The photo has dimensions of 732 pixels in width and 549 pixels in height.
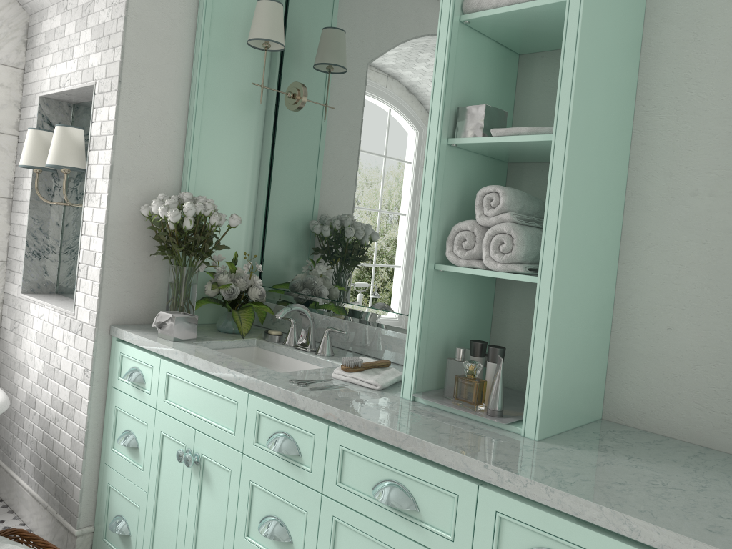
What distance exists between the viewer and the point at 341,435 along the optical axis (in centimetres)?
188

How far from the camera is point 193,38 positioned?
309 centimetres

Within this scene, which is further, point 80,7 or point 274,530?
point 80,7

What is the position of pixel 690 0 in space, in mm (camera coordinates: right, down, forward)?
(1010, -769, 1968)

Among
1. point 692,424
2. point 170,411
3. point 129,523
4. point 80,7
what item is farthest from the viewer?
point 80,7

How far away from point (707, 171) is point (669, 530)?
111 centimetres

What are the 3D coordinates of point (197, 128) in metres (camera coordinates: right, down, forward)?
(-0.82, -0.58, 3.08)

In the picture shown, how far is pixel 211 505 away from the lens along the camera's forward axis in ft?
7.60

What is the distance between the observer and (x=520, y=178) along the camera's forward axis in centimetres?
234

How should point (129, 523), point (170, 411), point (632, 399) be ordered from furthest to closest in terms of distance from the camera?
point (129, 523), point (170, 411), point (632, 399)

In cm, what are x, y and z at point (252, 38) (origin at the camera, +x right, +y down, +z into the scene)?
(-54, -99, 300)

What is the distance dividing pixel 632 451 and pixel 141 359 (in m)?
1.95

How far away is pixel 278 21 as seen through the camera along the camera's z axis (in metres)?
3.02

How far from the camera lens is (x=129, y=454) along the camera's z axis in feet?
9.00

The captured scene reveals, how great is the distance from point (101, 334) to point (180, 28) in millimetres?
1488

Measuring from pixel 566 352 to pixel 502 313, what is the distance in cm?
52

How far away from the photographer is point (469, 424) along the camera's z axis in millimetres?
1864

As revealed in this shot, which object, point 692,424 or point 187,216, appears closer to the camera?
point 692,424

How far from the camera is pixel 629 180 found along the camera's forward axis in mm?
2066

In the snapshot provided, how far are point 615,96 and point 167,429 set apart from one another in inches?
80.7

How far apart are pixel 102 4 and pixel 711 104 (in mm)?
2632

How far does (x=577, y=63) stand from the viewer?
5.73 feet
